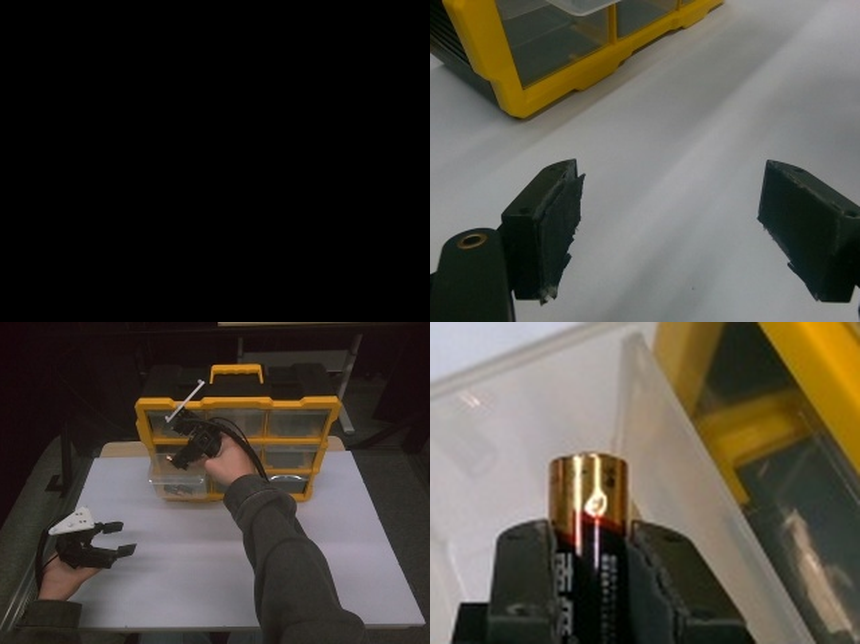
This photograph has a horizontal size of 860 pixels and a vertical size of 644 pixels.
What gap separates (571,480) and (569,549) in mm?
13

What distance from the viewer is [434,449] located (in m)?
0.151

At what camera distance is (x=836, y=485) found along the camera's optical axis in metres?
0.225

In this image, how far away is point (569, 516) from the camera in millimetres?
105

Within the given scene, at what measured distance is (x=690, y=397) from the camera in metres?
0.192

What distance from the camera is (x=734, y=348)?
178mm

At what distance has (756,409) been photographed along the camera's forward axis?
8.70 inches

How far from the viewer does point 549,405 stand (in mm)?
162

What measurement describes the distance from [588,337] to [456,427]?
1.56 inches

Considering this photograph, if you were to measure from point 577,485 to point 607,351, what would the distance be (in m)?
0.054

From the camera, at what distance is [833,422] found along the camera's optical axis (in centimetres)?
12.2

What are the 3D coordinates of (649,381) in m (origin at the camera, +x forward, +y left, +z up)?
(0.147, 0.000, 0.024)

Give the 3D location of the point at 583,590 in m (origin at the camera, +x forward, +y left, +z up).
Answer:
(0.097, 0.010, -0.018)

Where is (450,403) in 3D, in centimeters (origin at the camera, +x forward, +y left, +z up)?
(13.3, 4.4, 1.8)

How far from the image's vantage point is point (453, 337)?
0.374 metres
